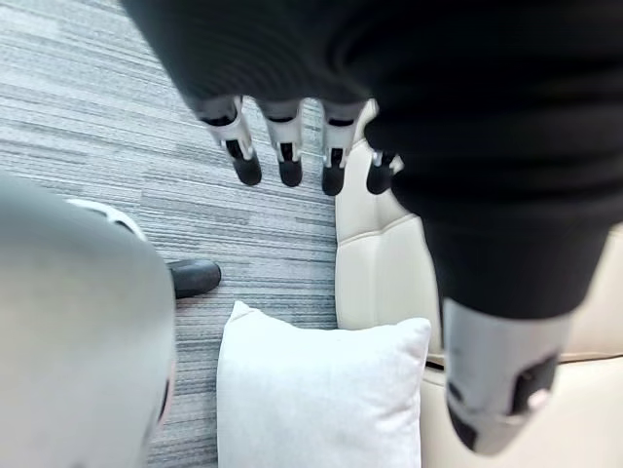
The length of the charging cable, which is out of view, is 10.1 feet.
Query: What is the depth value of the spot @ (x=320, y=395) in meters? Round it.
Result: Approximately 0.35 m.
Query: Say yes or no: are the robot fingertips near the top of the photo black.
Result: Yes, they are black.
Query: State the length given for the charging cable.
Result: 10.1 feet
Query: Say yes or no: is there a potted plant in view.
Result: No, there isn't one.
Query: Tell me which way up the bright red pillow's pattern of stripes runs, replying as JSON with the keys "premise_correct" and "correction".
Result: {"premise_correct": false, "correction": "The pillow is plain white, not bright red with stripes."}
